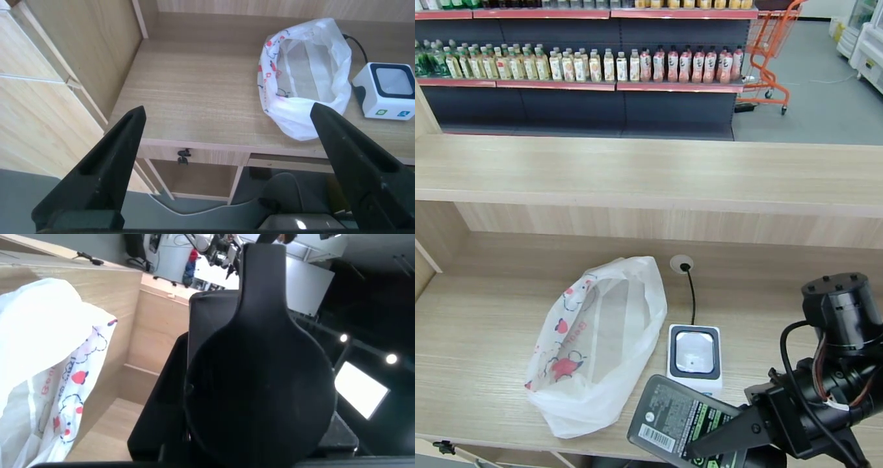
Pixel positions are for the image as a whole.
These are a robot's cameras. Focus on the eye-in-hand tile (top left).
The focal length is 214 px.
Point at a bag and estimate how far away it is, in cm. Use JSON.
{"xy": [305, 71], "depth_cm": 53.6}
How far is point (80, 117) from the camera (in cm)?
45.8
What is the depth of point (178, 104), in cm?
47.9
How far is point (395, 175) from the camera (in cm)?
7.7
